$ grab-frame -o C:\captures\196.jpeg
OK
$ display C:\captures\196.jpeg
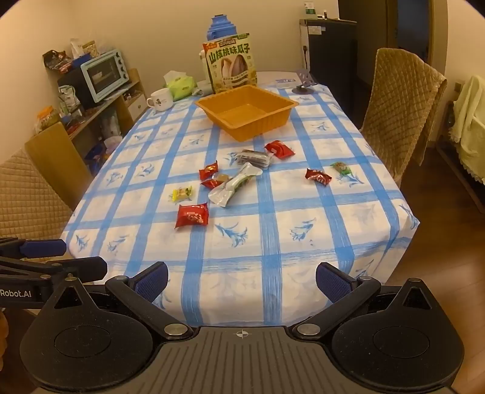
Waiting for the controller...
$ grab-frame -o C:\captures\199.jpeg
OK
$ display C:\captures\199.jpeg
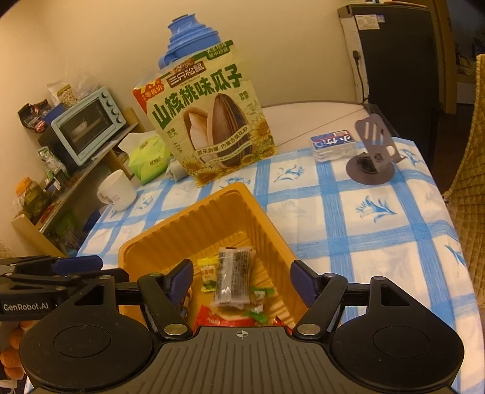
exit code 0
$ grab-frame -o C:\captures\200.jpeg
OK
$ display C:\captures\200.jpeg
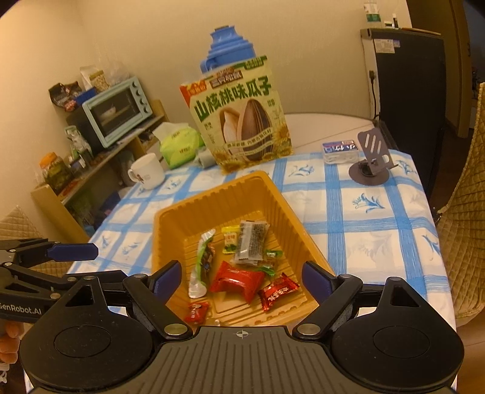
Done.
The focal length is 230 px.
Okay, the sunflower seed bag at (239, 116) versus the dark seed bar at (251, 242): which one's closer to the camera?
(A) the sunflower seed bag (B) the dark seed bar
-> B
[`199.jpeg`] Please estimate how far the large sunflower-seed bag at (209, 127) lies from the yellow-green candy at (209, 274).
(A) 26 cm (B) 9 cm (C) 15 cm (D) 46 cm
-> A
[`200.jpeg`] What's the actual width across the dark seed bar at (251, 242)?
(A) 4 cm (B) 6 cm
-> A
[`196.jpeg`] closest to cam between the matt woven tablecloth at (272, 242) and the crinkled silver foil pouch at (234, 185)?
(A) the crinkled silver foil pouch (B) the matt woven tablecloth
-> B
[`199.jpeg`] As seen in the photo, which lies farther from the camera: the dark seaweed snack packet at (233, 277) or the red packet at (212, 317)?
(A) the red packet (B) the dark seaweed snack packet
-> B
